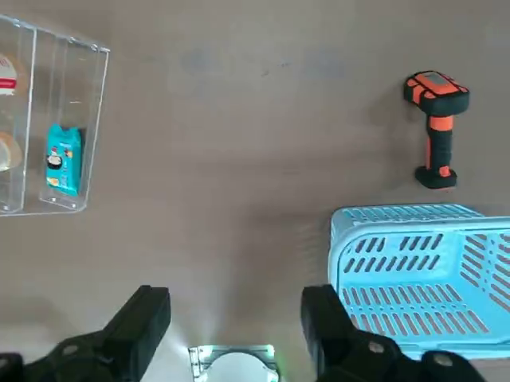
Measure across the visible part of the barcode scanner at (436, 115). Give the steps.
Real span ~ 19.5 cm
Opposite edges: (436, 72), (436, 189)
Span in the image = 189 - 72 = 117 px
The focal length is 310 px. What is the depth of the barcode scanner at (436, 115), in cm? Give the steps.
Depth = focal length * real span / span in the image = 310 * 19.5 / 117 = 51.7 cm
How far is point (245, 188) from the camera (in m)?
0.602
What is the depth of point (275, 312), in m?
0.685
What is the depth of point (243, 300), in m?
0.678
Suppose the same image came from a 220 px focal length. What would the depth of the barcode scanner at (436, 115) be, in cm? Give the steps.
Depth = focal length * real span / span in the image = 220 * 19.5 / 117 = 36.7 cm
